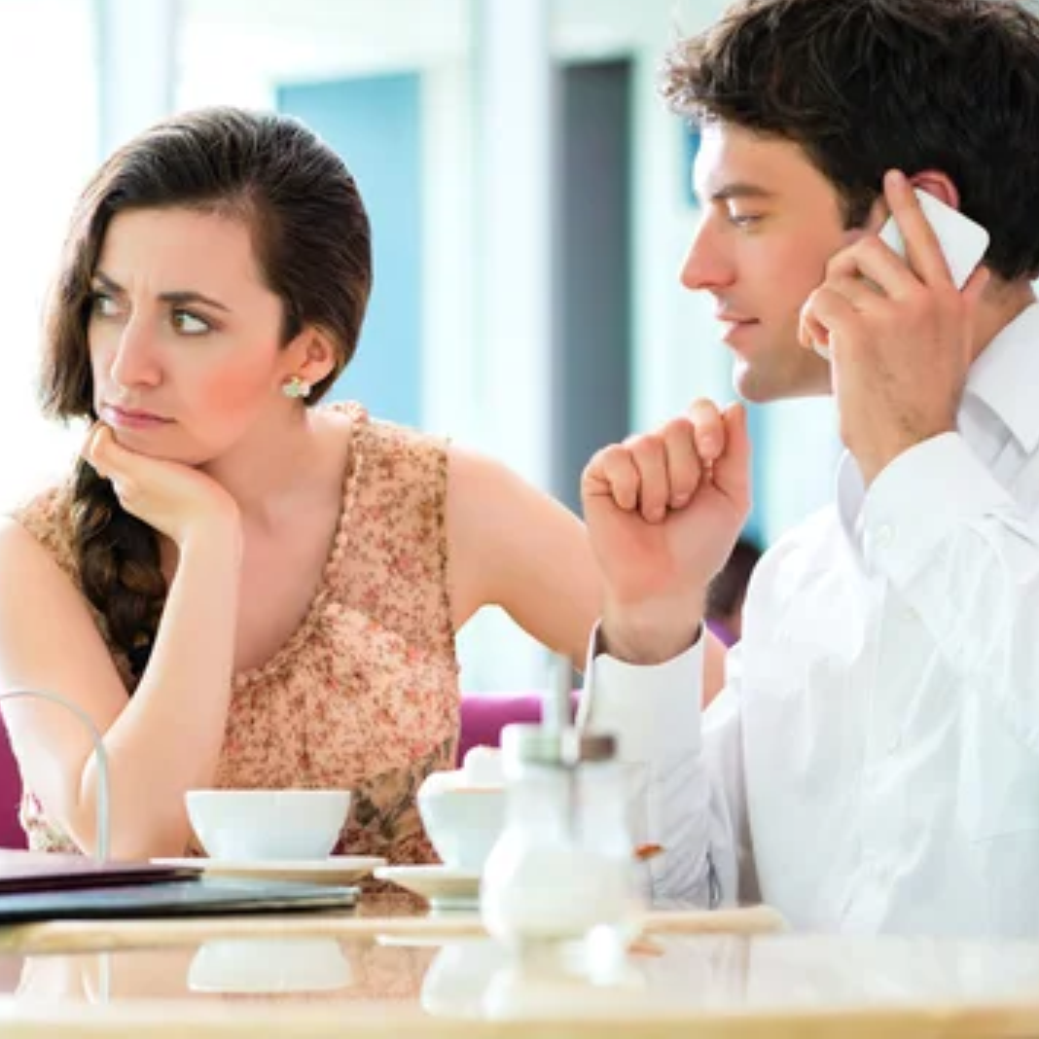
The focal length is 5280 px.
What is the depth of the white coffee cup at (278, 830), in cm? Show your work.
Opposite edges: (190, 825), (345, 825)
Real size: about 7.1 cm
Size in the image = 345 - 190 = 155 px
Depth = focal length * real size / size in the image = 5280 * 7.1 / 155 = 241.9 cm
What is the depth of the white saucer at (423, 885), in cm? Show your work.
Opposite edges: (374, 877), (480, 877)
Real size: about 4.6 cm
Size in the image = 480 - 374 = 106 px
Depth = focal length * real size / size in the image = 5280 * 4.6 / 106 = 229.1 cm
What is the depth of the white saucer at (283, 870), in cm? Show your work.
Opposite edges: (154, 864), (386, 864)
Real size: about 10.5 cm
Size in the image = 386 - 154 = 232 px
Depth = focal length * real size / size in the image = 5280 * 10.5 / 232 = 239.0 cm
